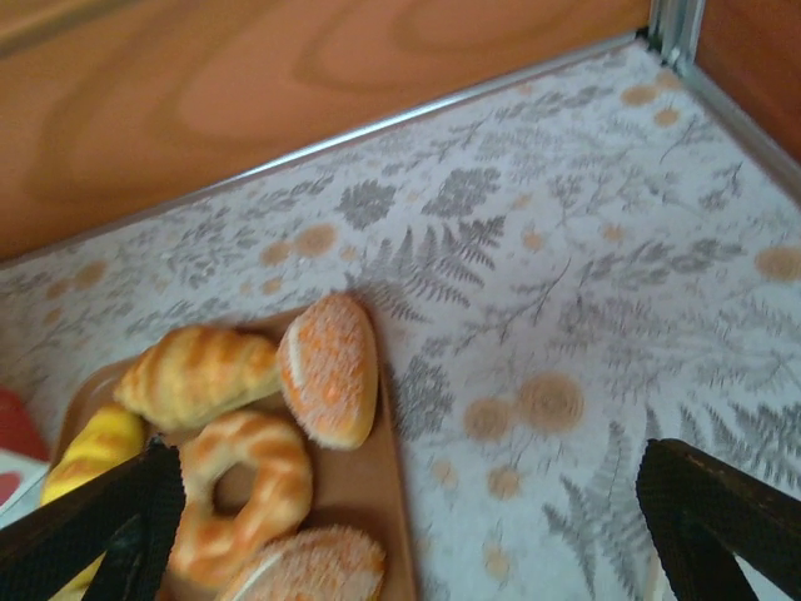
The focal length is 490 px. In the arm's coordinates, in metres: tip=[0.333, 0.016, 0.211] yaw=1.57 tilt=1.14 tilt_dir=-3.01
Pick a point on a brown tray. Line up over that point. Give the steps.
Brown tray: pixel (357, 482)
Where the gripper would land: (517, 593)
Gap right in the picture: about -0.089 m
Gap up in the picture: about 0.063 m
Picture right, in the arm's axes = (cos(yaw), sin(yaw)) = (cos(1.57), sin(1.57)) = (0.001, 1.000)
Picture up, in the arm's axes = (-sin(yaw), cos(yaw)) = (-1.000, 0.001)
Move = gap right * picture right + gap up * picture up = -0.089 * (0.001, 1.000) + 0.063 * (-1.000, 0.001) = (-0.063, -0.089) m
Goal = tip + move = (0.333, 0.016) + (-0.063, -0.089) = (0.270, -0.073) m
Distance to move = sqrt((-0.063)^2 + (-0.089)^2) = 0.109 m
Lined up already (within 0.02 m)? 0.109 >= 0.02, so no
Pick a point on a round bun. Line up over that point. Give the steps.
Round bun: pixel (327, 351)
Where the gripper would land: (517, 593)
Gap right in the picture: about -0.092 m
Gap up in the picture: about 0.128 m
Picture right, in the arm's axes = (cos(yaw), sin(yaw)) = (cos(1.57), sin(1.57)) = (0.001, 1.000)
Picture up, in the arm's axes = (-sin(yaw), cos(yaw)) = (-1.000, 0.001)
Move = gap right * picture right + gap up * picture up = -0.092 * (0.001, 1.000) + 0.128 * (-1.000, 0.001) = (-0.128, -0.092) m
Goal = tip + move = (0.333, 0.016) + (-0.128, -0.092) = (0.205, -0.076) m
Distance to move = sqrt((-0.128)^2 + (-0.092)^2) = 0.158 m
Lined up already (within 0.02 m)? 0.158 >= 0.02, so no
